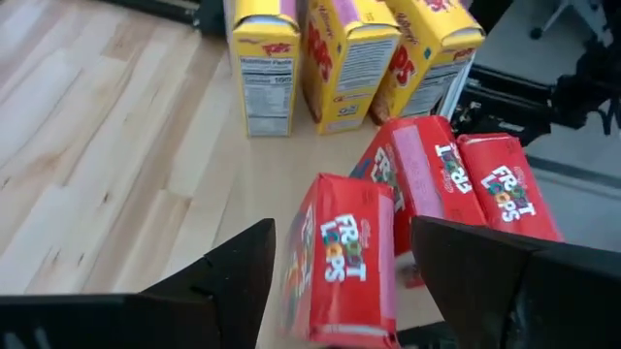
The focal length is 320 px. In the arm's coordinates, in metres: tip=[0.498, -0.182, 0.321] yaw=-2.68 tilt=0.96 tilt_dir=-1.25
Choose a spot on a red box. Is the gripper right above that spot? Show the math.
Red box: pixel (339, 262)
Spot straight below the gripper: (324, 259)
Error right in the picture ≈ 0.006 m
Error up in the picture ≈ -0.001 m
Picture right, in the arm's axes = (cos(yaw), sin(yaw)) = (cos(-2.68), sin(-2.68)) = (-0.895, -0.445)
Picture up, in the arm's axes = (-sin(yaw), cos(yaw)) = (0.445, -0.895)
Move = error right * picture right + error up * picture up = 0.006 * (-0.895, -0.445) + (-0.001) * (0.445, -0.895) = (-0.006, -0.002) m
New position = tip + move = (0.498, -0.182) + (-0.006, -0.002) = (0.492, -0.184) m
Length of the move = sqrt((-0.006)^2 + (-0.002)^2) = 0.006 m
Lined up (within 0.02 m)? 0.006 < 0.02, so yes
